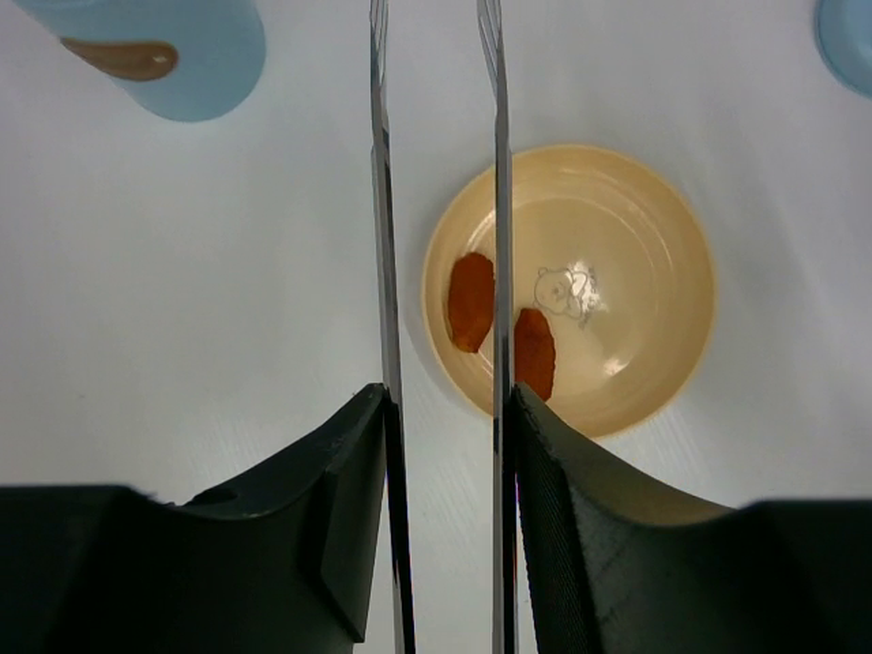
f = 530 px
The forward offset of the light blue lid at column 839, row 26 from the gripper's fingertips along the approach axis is 32.2 centimeters.
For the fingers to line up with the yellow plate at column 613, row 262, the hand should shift 11.8 centimeters right.
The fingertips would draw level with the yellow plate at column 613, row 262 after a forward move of 19.7 centimeters.
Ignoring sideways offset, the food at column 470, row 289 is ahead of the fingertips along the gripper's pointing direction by 17.0 centimeters.
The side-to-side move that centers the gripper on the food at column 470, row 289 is 1.6 centimeters right.
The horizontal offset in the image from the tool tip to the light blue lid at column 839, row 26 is 27.5 centimeters right.
